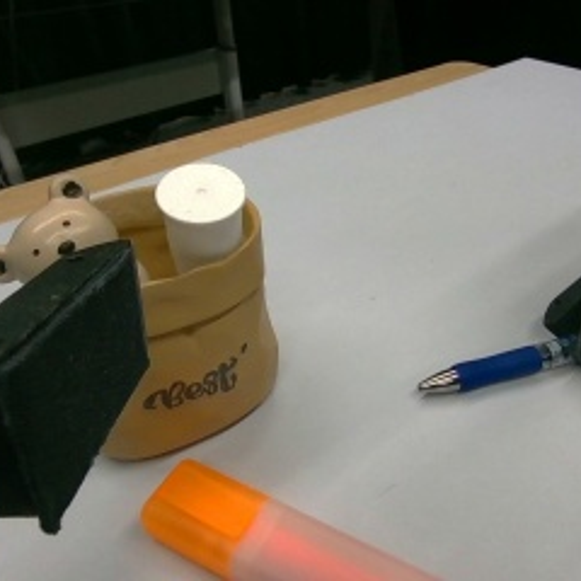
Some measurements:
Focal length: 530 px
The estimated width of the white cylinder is 2.5 cm.
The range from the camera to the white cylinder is 15.4 cm.
